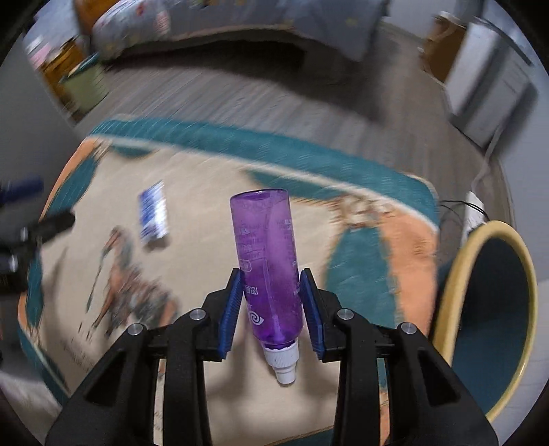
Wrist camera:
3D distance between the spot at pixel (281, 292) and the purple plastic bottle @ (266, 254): 2 centimetres.
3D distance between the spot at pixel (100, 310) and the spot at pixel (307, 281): 20 centimetres.
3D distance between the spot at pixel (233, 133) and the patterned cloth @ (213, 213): 9 centimetres.
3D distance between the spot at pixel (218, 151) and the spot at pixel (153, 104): 70 centimetres.
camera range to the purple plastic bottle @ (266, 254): 10 centimetres.
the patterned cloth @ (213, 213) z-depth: 18 centimetres.
